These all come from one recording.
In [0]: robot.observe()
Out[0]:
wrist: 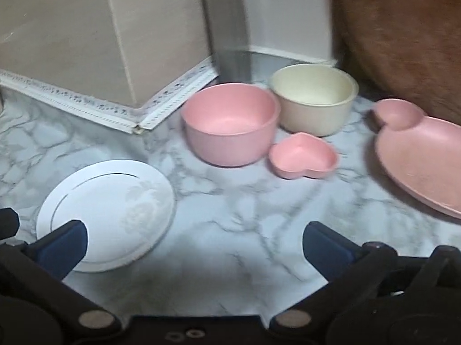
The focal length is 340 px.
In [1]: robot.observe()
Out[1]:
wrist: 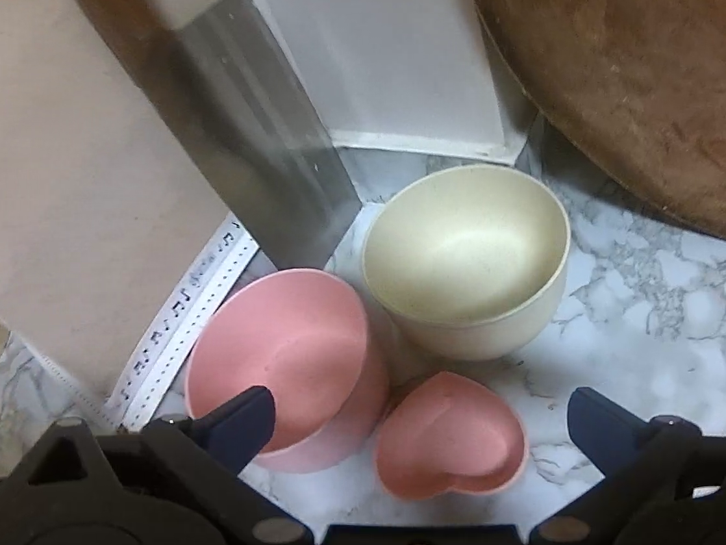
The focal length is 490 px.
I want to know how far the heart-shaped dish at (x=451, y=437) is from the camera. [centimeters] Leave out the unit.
24.2
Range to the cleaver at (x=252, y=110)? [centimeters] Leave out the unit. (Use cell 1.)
26.4
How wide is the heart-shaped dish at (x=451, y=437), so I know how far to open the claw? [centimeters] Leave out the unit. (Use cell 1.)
7.4
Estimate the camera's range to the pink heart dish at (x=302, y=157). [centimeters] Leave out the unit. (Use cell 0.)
38.3
